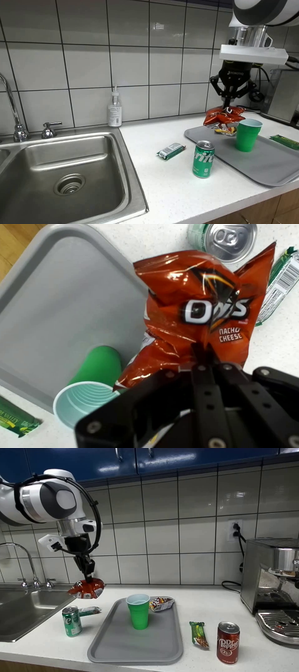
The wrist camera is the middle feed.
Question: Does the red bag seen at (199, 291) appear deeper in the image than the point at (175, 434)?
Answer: yes

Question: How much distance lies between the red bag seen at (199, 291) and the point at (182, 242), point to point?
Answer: 207 millimeters or so.

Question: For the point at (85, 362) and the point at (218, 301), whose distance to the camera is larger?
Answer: the point at (85, 362)

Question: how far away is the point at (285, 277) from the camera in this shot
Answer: About 326 millimeters.

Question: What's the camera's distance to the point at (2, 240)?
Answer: Somewhere near 1100 millimeters.

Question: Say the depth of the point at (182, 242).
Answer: 322 millimeters.

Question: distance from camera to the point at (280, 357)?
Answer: 422 millimeters, roughly.

